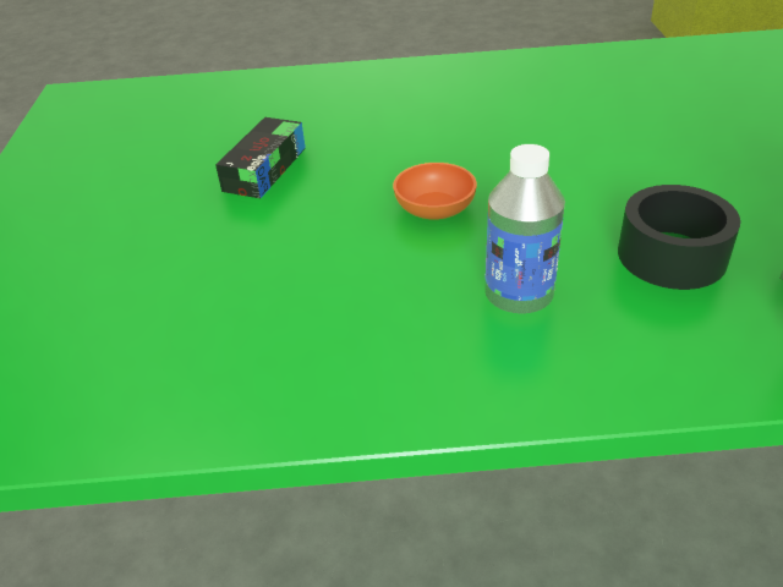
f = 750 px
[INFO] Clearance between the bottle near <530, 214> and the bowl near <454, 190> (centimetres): 8
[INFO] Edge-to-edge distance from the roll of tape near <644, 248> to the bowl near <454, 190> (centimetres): 15
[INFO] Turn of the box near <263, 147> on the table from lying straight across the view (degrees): 69
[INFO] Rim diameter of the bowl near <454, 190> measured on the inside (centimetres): 8
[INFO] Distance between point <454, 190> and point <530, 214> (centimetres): 22
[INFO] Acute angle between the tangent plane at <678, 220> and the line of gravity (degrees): 0
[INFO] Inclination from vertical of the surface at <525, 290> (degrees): 0
